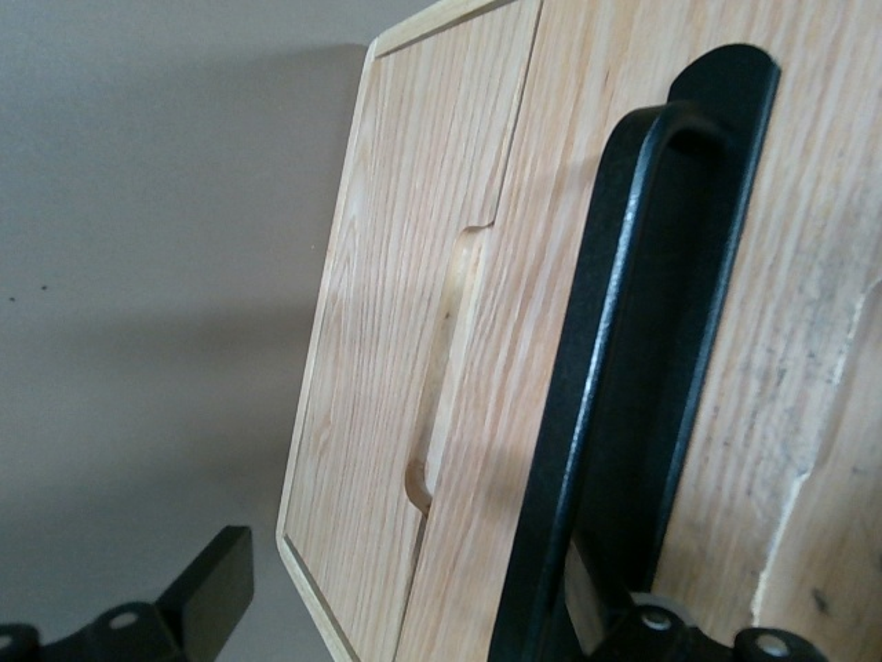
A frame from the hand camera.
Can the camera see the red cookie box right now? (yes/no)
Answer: No.
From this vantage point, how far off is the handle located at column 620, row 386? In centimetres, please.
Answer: 13.6
